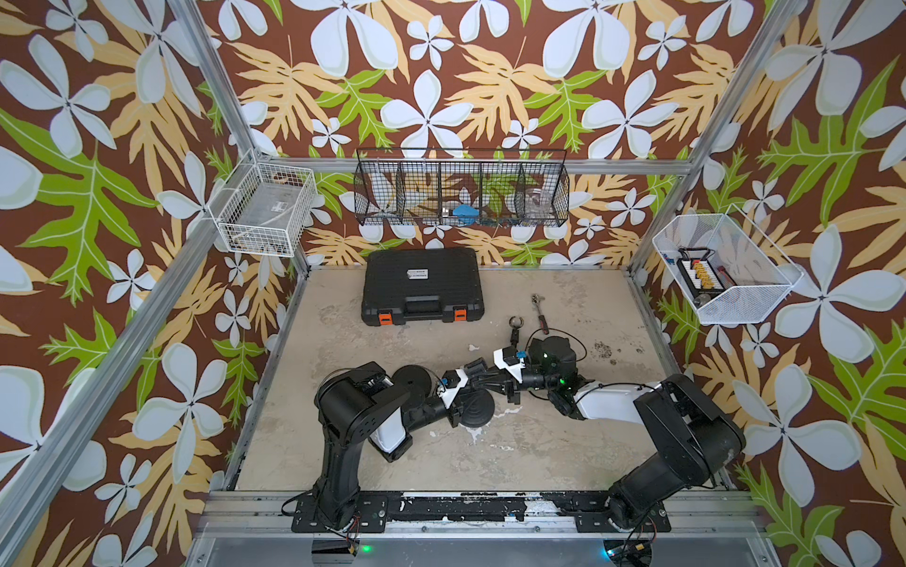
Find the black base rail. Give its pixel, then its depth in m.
(341, 511), 0.654 m
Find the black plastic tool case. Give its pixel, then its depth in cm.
(400, 285), 108.7 cm
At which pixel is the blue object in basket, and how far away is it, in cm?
(467, 214), 96.5 cm
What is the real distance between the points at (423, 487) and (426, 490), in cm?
0.8
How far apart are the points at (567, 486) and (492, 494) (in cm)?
17.5
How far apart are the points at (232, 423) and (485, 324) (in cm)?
73.0
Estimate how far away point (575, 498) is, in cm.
77.5
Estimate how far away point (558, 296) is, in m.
1.157
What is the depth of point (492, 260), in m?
1.254
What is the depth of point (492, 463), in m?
0.829
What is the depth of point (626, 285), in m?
1.209
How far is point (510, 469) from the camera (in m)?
0.820
